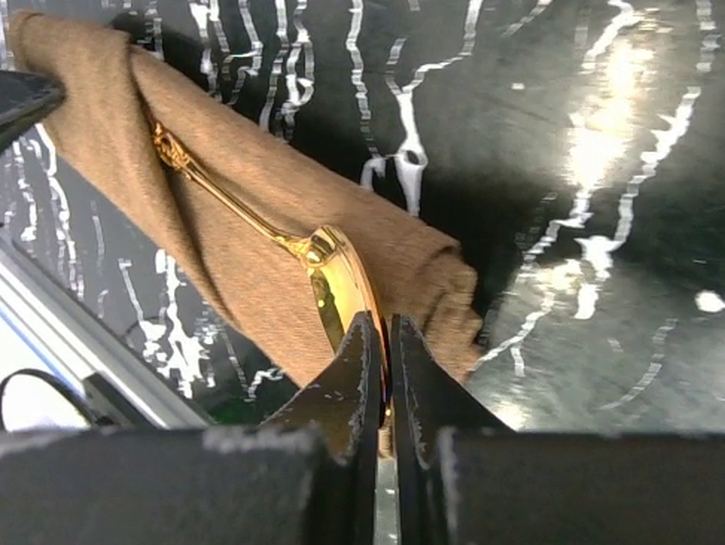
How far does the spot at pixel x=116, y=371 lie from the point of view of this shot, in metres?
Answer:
0.417 m
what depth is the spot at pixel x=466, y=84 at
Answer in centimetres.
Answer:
16.9 cm
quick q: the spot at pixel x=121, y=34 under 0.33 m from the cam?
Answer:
Yes
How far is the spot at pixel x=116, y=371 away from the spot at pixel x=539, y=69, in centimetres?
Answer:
36.5 cm
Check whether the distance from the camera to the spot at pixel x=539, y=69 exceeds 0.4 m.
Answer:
No
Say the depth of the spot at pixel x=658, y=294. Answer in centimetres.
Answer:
15.1 cm
